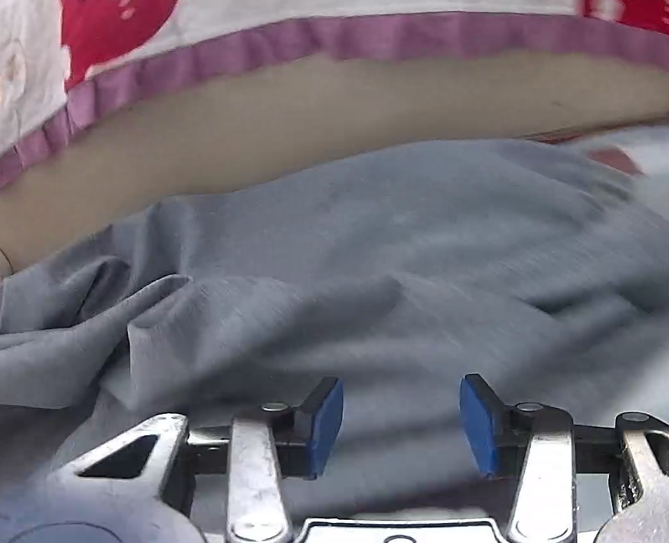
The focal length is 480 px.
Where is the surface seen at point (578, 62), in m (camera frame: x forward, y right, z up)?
(0.436, 0.257, 0.228)

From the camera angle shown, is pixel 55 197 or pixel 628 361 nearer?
pixel 628 361

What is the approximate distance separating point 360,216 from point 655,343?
27.3 centimetres

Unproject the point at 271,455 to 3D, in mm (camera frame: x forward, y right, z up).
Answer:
(75, -11, -30)

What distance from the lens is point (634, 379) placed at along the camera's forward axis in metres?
0.283

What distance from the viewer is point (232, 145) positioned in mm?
533

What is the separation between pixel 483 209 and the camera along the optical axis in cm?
39.1

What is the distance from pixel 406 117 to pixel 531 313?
292 millimetres

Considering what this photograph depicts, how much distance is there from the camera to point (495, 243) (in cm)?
36.6

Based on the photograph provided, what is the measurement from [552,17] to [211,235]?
423 mm

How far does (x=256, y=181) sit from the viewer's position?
56.0cm

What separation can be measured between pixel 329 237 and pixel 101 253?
28.9 centimetres

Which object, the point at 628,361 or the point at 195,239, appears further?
the point at 195,239

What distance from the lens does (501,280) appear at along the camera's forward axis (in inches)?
12.45

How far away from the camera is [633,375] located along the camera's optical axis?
284mm

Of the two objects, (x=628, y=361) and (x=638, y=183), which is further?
(x=638, y=183)

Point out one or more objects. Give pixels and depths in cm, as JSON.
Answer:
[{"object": "grey garment", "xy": [407, 251], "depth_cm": 39.7}]

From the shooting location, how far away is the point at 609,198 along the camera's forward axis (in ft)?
1.249
